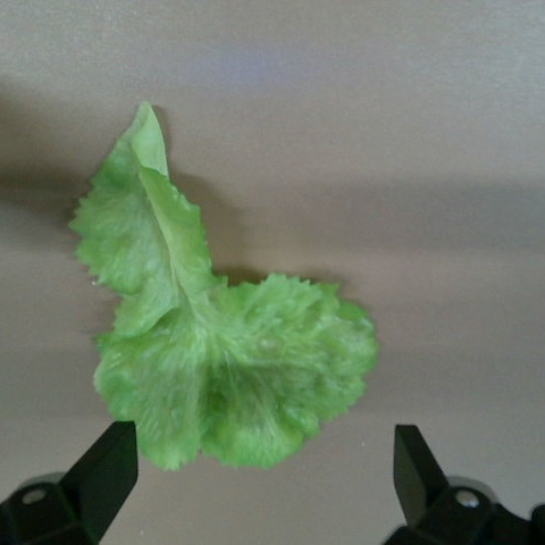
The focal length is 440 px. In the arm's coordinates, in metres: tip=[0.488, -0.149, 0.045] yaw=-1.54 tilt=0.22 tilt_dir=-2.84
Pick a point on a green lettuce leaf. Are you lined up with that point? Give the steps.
Green lettuce leaf: at (225, 371)
Going straight down, the gripper lands at: (268, 376)
Gap right in the image ≈ -0.020 m
Gap up in the image ≈ 0.004 m
Image right, in the arm's axes = (cos(yaw), sin(yaw)) = (cos(-1.54), sin(-1.54)) = (0.031, -1.000)
Image up, in the arm's axes = (-sin(yaw), cos(yaw)) = (1.000, 0.031)
Move = gap right × image right + gap up × image up = -0.020 × (0.031, -1.000) + 0.004 × (1.000, 0.031) = (0.003, 0.020) m
Goal = tip + move = (0.488, -0.149) + (0.003, 0.020) = (0.491, -0.129) m
Distance to move = √(0.003² + 0.020²) = 0.02022 m
Lined up (within 0.02 m)? 0.02022 ≥ 0.02, so no
